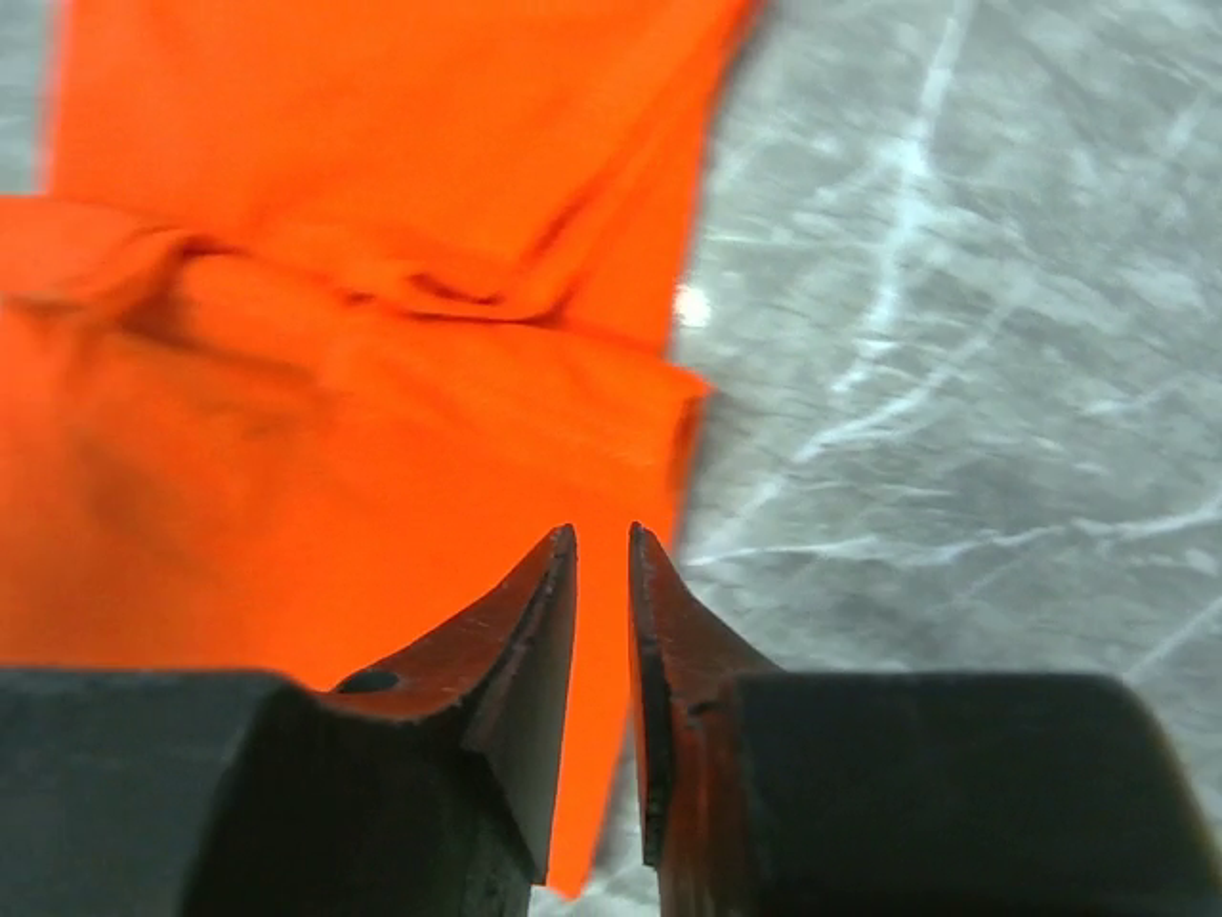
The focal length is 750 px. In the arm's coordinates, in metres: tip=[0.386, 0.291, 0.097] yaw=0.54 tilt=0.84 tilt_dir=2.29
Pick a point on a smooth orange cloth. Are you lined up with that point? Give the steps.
Smooth orange cloth: at (337, 281)
Where the gripper would land if lowered vertically: (657, 507)
Offset right in the picture ≈ -0.090 m
Offset up in the picture ≈ 0.064 m
Picture right, in the arm's axes = (cos(yaw), sin(yaw)) = (cos(0.54), sin(0.54)) = (0.858, 0.514)
Picture up, in the arm's axes = (-sin(yaw), cos(yaw)) = (-0.514, 0.858)
Move = offset right · picture right + offset up · picture up = -0.090 · (0.858, 0.514) + 0.064 · (-0.514, 0.858) = (-0.110, 0.009) m
New position = tip + move = (0.386, 0.291) + (-0.110, 0.009) = (0.276, 0.300) m
Length of the move = √((-0.110)² + 0.009²) = 0.110 m
Lined up (within 0.02 m)? 0.110 ≥ 0.02, so no
